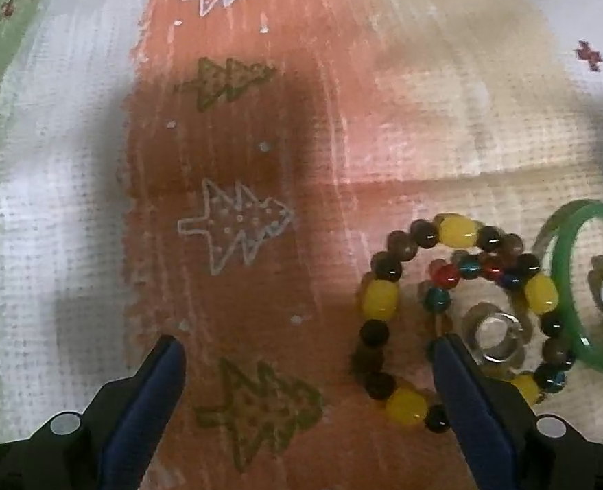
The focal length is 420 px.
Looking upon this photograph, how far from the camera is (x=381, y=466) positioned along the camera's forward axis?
127 mm

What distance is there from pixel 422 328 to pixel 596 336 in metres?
0.08

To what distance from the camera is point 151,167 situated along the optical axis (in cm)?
15.5

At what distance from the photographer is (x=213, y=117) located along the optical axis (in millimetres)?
161

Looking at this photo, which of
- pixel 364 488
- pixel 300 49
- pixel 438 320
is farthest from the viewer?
pixel 300 49

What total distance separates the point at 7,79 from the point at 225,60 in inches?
4.79

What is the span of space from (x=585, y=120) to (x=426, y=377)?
0.14m

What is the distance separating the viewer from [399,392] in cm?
13.1

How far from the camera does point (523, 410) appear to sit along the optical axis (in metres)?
0.08

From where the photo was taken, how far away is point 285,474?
124 mm

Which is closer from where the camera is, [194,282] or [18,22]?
[194,282]

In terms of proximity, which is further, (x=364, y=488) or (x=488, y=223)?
(x=488, y=223)

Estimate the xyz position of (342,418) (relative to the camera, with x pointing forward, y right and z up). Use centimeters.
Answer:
(13.2, 1.3, -5.8)

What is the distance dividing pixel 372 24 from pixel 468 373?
0.531ft

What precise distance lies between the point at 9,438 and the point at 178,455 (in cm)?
7.5

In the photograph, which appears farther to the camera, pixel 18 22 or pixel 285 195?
pixel 18 22

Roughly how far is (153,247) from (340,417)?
0.291 feet

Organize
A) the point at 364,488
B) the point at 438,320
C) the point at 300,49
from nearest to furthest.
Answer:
the point at 364,488
the point at 438,320
the point at 300,49

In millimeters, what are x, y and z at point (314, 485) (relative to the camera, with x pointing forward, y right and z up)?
(123, 4, -79)

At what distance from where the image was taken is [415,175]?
0.16 metres

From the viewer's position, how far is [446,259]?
0.492ft

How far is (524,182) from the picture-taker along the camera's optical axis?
157mm

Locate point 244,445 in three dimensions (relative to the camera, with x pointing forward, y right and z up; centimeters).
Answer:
(12.7, -1.9, -6.6)
